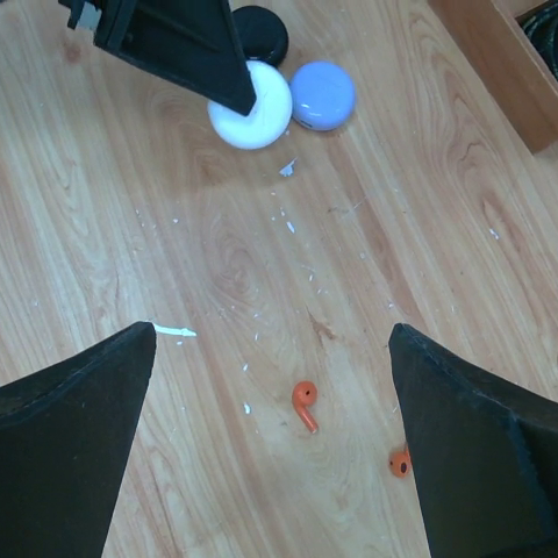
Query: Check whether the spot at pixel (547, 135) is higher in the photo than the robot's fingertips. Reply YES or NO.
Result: YES
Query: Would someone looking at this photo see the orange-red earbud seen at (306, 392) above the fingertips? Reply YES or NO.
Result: NO
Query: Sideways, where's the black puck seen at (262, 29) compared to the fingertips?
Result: 0.014 meters left
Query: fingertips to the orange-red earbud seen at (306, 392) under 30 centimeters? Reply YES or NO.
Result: YES
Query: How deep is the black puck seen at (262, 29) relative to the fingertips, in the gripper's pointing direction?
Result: 0.257 meters
